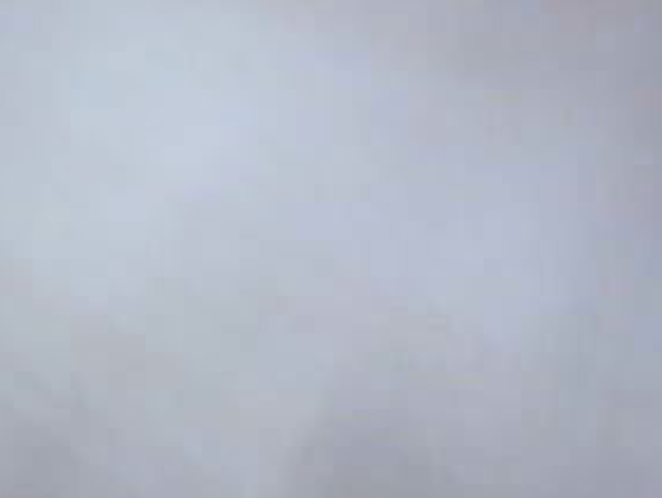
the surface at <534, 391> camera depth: 5 in
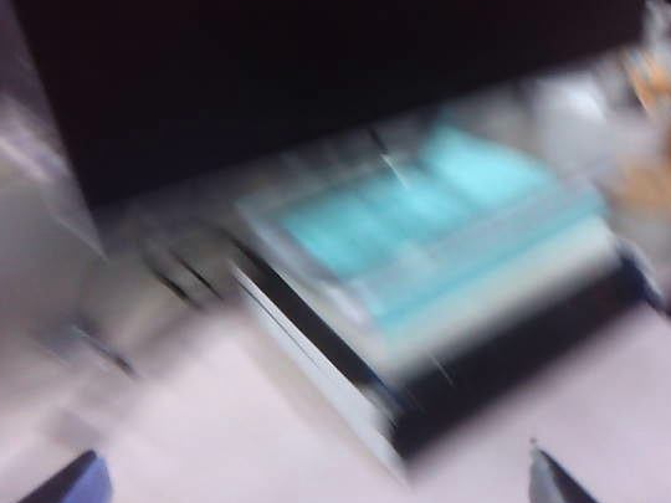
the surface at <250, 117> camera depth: 12 in
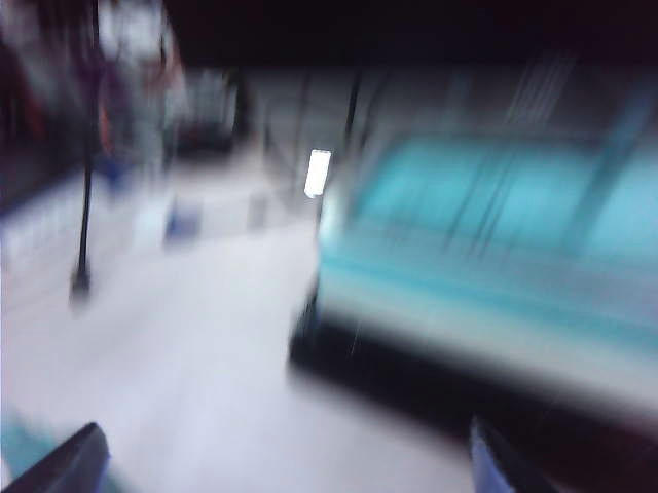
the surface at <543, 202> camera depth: 12 in
